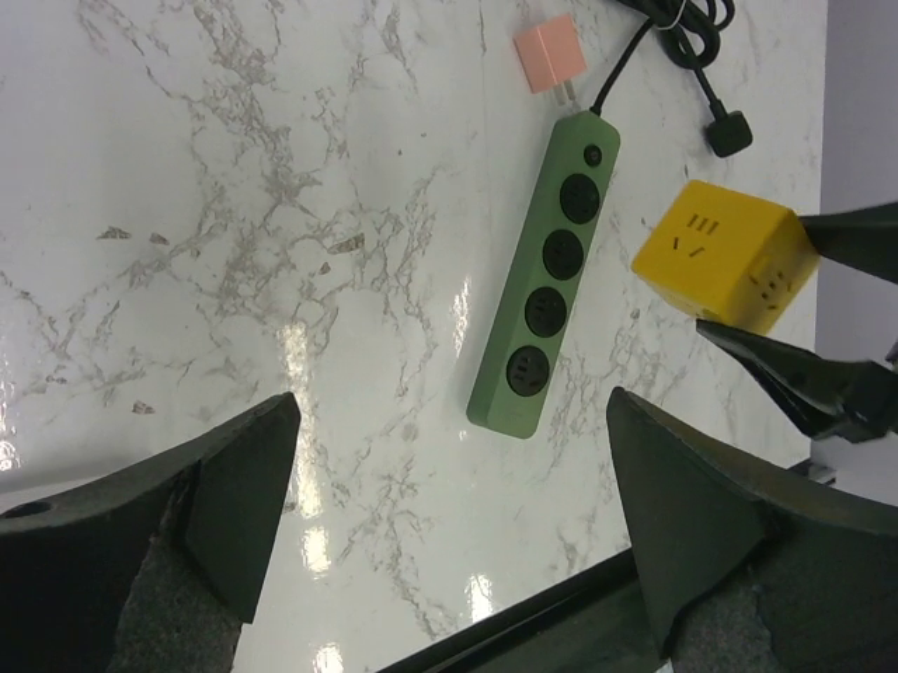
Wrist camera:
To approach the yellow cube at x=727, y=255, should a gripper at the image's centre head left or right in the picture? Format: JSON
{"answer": "right"}
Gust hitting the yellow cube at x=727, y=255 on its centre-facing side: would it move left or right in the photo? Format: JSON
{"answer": "right"}
